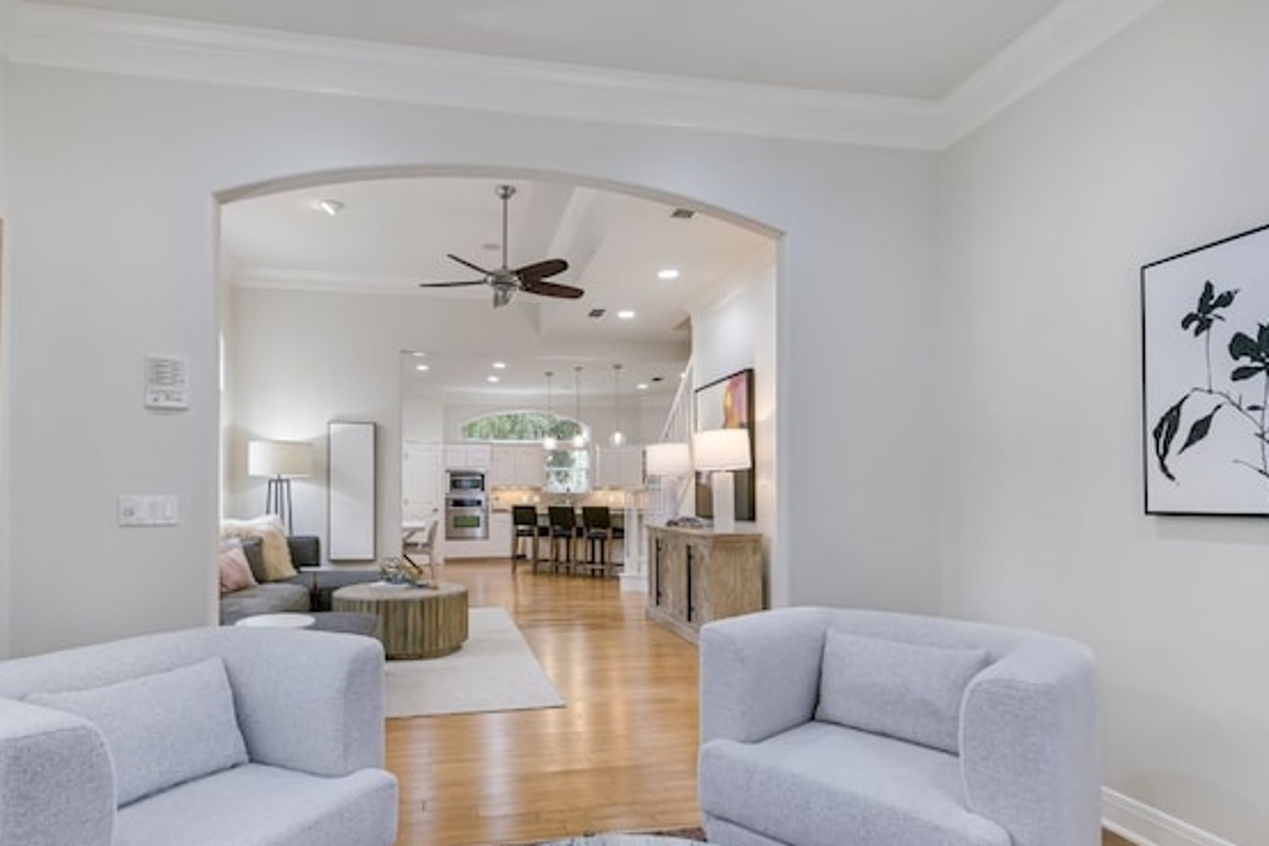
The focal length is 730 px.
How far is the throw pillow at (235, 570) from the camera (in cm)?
496.5
